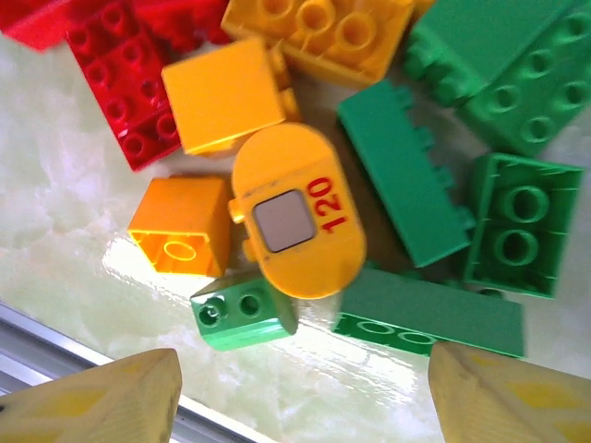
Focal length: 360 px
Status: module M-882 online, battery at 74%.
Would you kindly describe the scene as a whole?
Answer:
Red, orange and green plastic toy bricks are scattered close together, lying at various angles. Among them is a rounded piece marked with the number 120 and a grey square. Two gripper fingertips are visible at the bottom corners of the view.
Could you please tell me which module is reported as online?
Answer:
The module reported as online is M-882.
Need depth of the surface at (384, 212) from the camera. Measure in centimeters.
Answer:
approximately 13.8 centimeters
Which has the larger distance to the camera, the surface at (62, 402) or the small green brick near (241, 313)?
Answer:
the small green brick near (241, 313)
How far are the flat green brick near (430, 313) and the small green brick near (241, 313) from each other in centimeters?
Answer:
approximately 6.7 centimeters
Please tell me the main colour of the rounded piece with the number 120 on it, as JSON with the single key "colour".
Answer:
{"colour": "orange"}
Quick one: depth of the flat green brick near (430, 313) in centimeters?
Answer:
approximately 12.3 centimeters
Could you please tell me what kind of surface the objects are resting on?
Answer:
They are resting on a pale, smooth surface with a mottled, marble-like pattern.
